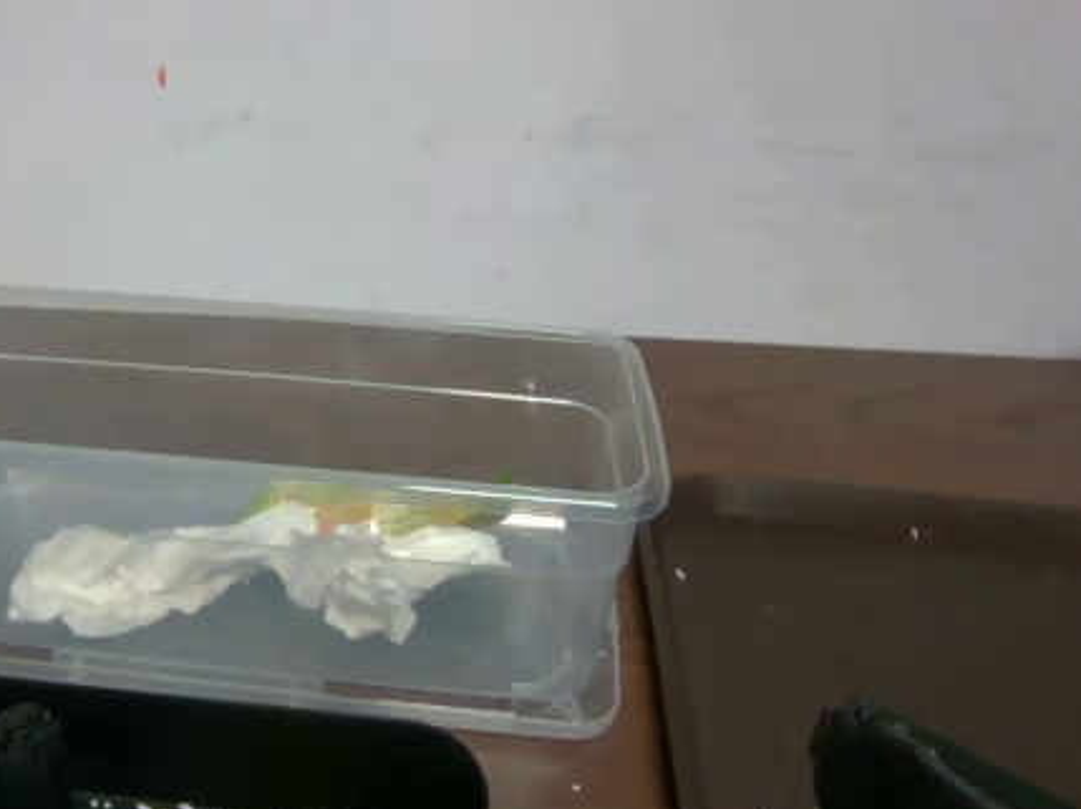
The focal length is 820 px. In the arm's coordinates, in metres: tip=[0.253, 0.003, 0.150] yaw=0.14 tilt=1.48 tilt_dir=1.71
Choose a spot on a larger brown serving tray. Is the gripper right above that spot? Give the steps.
Larger brown serving tray: at (1026, 621)
Where the gripper would land: below the picture
Gap right in the picture ≈ 0.273 m
Gap up in the picture ≈ 0.207 m
Picture right, in the arm's axes = (cos(yaw), sin(yaw)) = (cos(0.14), sin(0.14)) = (0.990, 0.140)
Picture up, in the arm's axes = (-sin(yaw), cos(yaw)) = (-0.140, 0.990)
Move = gap right × picture right + gap up × picture up = 0.273 × (0.990, 0.140) + 0.207 × (-0.140, 0.990) = (0.241, 0.243) m
Target = tip + move = (0.253, 0.003) + (0.241, 0.243) = (0.494, 0.246) m
Length of the move = √(0.241² + 0.243²) = 0.342 m
Lined up (within 0.02 m)? 0.342 ≥ 0.02, so no
